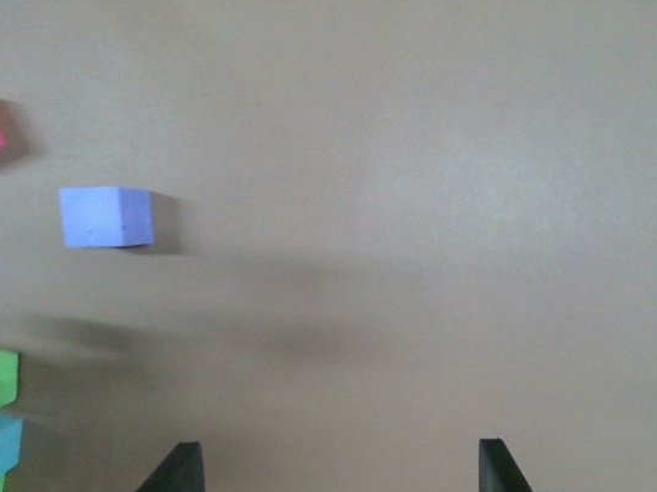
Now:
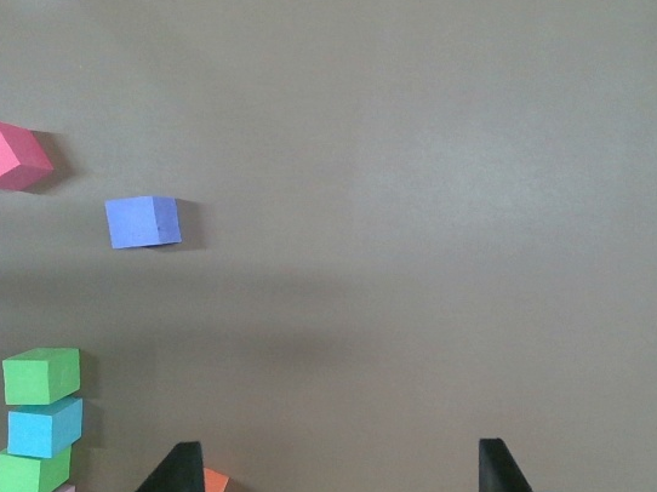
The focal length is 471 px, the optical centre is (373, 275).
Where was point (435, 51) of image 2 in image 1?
[474, 39]
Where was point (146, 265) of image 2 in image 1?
[109, 268]
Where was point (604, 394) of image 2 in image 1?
[639, 460]
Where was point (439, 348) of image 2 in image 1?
[450, 392]
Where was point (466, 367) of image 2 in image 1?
[479, 417]
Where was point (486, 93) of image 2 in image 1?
[531, 95]
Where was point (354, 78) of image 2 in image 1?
[374, 63]
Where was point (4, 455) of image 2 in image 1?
out of view
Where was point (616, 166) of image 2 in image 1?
out of view
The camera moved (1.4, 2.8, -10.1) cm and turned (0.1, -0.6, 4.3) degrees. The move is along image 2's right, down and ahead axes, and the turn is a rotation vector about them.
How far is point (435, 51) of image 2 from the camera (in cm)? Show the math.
Same point in image 1: (474, 39)
Lens distortion: small
Corrected for the turn = (474, 39) rotated by (-0.1, 0.6, -4.3) degrees = (461, 32)
Disparity in x = 461 - 435 = 26 px
Pixels from centre = 461 - 373 = 88 px
Depth = (focal length × move right - pixels from centre × move ahead) / disparity = (471 × 1.4 - 88 × (-10.1)) / 26 = (659.4 - (-888.8)) / 26 = 1548.2 / 26 = 59.5 cm
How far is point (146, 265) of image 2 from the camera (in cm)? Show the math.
Same point in image 1: (109, 268)
Lens distortion: small
Corrected for the turn = (109, 268) rotated by (-0.1, 0.6, -4.3) degrees = (116, 288)
Disparity in x = 116 - 146 = -30 px
Pixels from centre = 116 - 373 = -257 px
Depth = (focal length × move right - pixels from centre × move ahead) / disparity = (471 × 1.4 - (-257) × (-10.1)) / (-30) = (659.4 - 2595.7) / (-30) = -1936.3 / (-30) = 64.5 cm
